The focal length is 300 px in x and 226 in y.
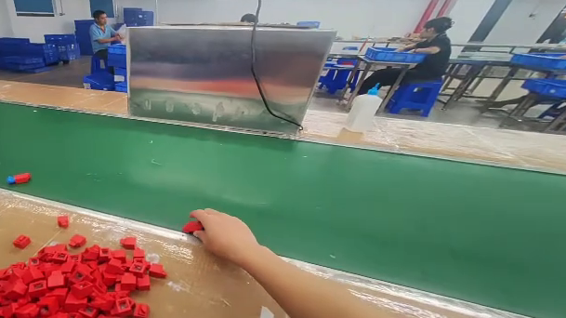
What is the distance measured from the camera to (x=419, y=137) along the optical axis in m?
1.281

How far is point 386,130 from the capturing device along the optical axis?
4.287 feet

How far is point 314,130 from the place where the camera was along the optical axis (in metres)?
1.207

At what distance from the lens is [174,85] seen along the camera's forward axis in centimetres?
94.7

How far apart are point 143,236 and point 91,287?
0.491 ft

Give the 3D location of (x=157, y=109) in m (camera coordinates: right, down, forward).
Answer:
(-0.415, -0.235, 0.982)

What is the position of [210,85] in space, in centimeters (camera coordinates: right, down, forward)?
(-21.8, -31.3, 95.3)

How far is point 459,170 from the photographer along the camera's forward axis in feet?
3.282

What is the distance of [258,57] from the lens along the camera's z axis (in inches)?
35.44

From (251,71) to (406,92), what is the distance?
4.035 metres

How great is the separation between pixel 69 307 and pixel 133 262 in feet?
0.385

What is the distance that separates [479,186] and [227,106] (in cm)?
66.7

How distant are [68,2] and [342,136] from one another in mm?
7628

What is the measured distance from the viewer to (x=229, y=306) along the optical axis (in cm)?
40.5

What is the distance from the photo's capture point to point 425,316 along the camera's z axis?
50.2cm

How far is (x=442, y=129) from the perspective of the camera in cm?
142.3

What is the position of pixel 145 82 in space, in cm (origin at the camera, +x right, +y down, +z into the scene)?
(-43.6, -34.7, 91.8)
